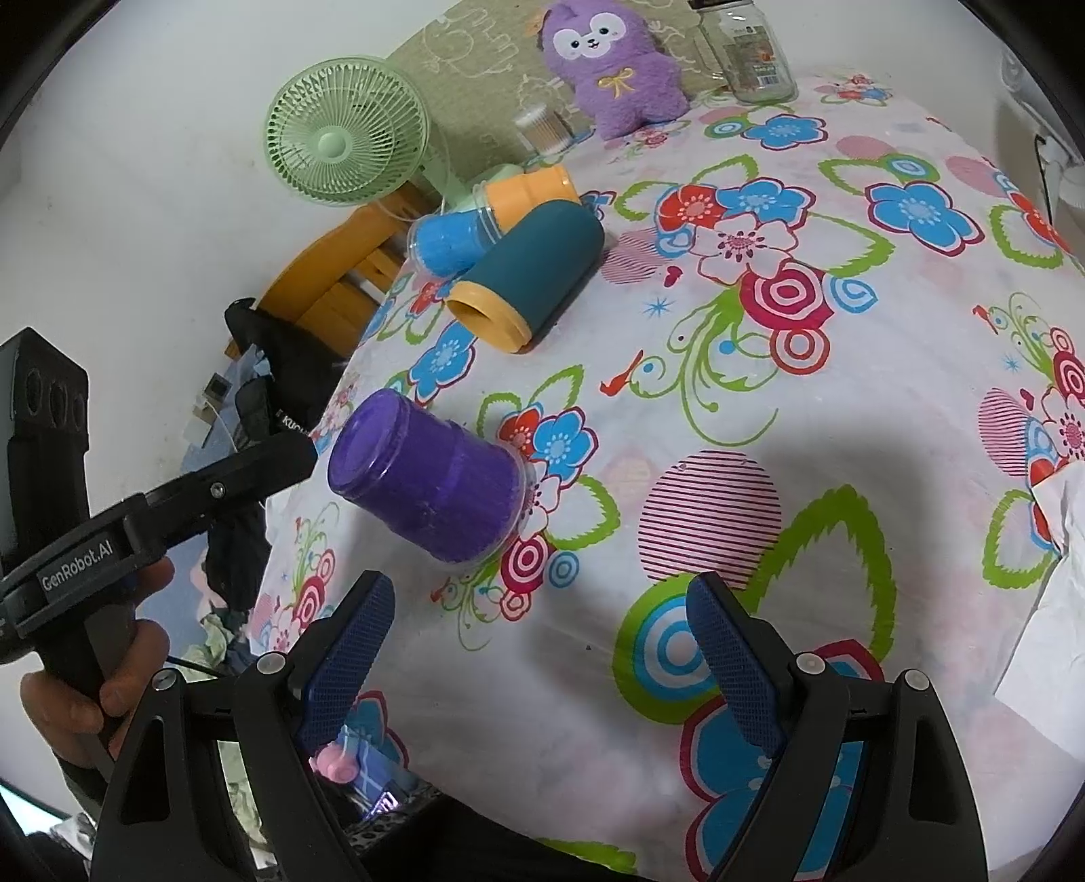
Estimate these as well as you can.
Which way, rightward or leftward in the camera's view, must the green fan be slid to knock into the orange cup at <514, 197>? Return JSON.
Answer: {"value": "rightward"}
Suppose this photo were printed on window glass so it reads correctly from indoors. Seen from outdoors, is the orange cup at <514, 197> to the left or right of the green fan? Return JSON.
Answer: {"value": "left"}
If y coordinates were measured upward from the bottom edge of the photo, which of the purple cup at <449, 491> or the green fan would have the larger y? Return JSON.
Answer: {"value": "the green fan"}
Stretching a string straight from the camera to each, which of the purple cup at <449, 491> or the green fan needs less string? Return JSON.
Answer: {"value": "the purple cup"}
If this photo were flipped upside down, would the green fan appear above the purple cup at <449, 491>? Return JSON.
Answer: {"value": "no"}
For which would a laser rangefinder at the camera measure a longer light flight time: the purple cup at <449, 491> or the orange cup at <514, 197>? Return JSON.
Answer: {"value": "the orange cup"}
